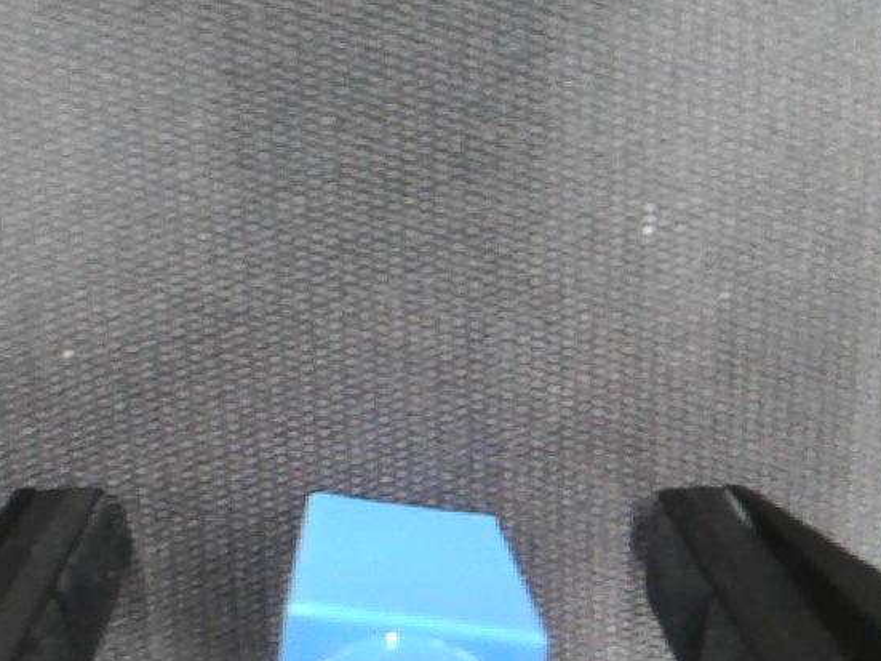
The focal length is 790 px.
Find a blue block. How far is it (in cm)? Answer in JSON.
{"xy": [403, 575], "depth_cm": 10.3}
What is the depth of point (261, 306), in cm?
12.6
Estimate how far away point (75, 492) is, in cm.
11.6
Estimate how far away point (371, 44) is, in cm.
12.1
